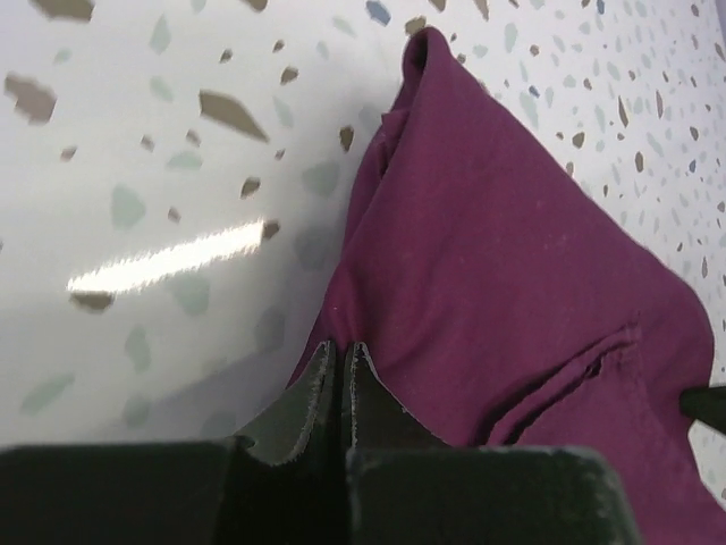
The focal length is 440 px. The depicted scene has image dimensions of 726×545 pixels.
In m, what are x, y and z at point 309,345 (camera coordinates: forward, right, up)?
(0.187, -0.026, -0.029)

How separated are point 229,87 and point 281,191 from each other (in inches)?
1.90

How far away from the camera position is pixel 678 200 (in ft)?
1.375

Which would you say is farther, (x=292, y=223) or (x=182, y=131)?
(x=292, y=223)

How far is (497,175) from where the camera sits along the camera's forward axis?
0.192 m

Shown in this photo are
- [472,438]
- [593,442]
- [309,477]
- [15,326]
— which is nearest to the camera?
[309,477]

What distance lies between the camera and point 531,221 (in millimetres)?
199

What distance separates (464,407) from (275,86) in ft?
0.543

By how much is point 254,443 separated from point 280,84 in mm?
175

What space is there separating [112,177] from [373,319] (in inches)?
4.31

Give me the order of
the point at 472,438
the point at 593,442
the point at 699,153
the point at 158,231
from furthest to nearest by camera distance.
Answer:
the point at 699,153 > the point at 593,442 > the point at 472,438 > the point at 158,231

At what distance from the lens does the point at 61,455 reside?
1.29 inches

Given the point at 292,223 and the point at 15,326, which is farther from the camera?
the point at 292,223

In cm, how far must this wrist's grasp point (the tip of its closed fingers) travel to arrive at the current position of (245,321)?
5.6

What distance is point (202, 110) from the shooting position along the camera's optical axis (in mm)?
181

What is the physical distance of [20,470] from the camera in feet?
0.104

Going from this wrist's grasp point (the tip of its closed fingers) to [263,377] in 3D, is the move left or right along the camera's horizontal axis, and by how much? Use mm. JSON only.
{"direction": "left", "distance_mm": 37}

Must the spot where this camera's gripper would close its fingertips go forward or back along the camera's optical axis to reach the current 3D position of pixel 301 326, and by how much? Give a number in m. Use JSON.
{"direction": "forward", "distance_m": 0.049}

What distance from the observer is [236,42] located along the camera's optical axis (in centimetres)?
19.1

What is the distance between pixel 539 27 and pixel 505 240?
0.706 feet

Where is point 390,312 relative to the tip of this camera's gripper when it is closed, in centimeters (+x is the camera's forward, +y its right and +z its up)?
(2.0, 1.6, 1.1)

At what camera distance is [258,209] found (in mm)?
190

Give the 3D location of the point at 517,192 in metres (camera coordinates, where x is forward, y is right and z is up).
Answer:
(0.196, 0.066, 0.037)

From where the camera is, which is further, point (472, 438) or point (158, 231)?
point (472, 438)

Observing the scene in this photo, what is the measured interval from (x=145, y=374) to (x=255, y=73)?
134mm

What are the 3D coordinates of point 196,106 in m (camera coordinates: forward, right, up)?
(0.180, -0.071, 0.070)

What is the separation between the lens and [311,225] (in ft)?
0.668
